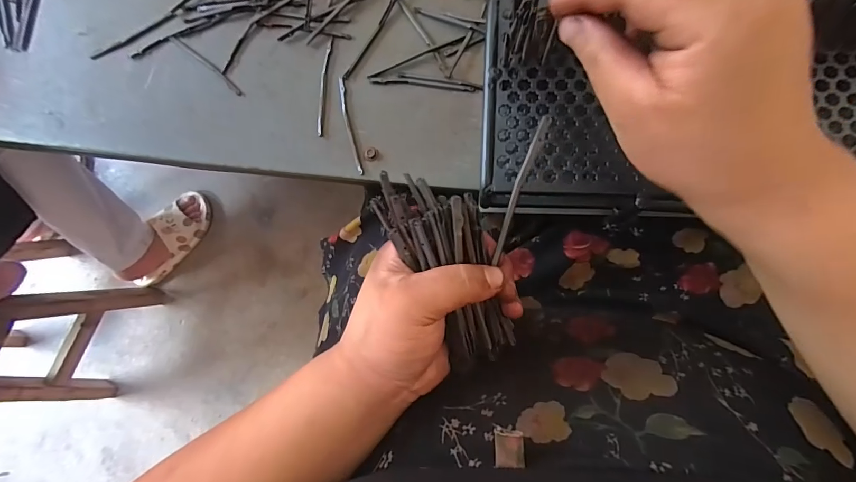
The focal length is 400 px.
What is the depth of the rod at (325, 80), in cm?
38.4
